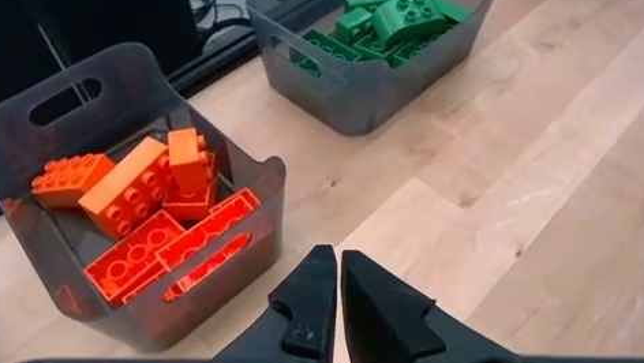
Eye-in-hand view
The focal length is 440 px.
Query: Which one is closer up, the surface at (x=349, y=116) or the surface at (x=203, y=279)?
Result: the surface at (x=203, y=279)
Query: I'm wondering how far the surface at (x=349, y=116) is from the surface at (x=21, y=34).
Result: about 1.261 m
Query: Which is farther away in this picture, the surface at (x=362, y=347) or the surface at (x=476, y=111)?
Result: the surface at (x=476, y=111)
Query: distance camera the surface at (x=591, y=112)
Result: about 0.385 m
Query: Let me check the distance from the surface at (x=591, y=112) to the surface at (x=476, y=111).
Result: about 0.093 m
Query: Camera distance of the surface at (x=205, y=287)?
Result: about 0.252 m
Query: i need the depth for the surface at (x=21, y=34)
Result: about 1.194 m
